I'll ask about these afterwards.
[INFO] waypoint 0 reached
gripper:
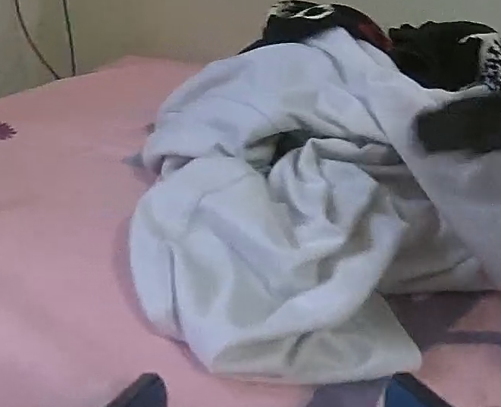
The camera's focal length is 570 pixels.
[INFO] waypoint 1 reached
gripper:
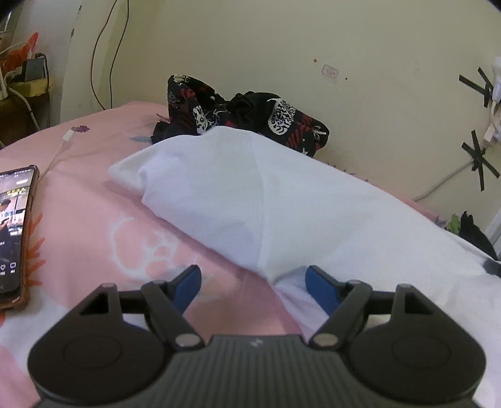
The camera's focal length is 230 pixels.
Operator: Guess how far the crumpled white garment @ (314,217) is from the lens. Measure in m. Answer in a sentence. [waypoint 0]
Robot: The scene depth at the crumpled white garment @ (314,217) is 0.228 m.
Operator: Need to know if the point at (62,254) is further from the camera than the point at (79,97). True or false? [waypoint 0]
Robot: False
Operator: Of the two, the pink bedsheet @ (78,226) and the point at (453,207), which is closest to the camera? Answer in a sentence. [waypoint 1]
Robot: When the pink bedsheet @ (78,226) and the point at (453,207) are compared by distance to the camera, the closer is the pink bedsheet @ (78,226).
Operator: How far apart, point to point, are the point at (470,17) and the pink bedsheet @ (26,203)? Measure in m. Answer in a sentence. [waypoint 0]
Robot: From the point at (470,17) to the pink bedsheet @ (26,203) it is 0.382 m.
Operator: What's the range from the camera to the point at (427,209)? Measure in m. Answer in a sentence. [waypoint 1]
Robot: The point at (427,209) appears at a camera distance of 0.555 m.
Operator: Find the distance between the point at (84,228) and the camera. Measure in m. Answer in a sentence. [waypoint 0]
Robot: In camera coordinates, the point at (84,228) has a depth of 0.272 m.
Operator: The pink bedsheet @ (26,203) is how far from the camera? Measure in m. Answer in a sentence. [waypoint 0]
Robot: The camera is separated from the pink bedsheet @ (26,203) by 0.286 m.
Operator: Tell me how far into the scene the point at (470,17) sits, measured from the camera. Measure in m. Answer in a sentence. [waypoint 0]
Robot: The distance between the camera and the point at (470,17) comes out to 0.447 m.
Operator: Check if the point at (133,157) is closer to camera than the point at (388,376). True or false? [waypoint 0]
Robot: False
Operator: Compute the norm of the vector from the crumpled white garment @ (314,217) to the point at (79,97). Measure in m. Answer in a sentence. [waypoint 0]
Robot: A string stretched from the crumpled white garment @ (314,217) to the point at (79,97) would measure 0.283 m.
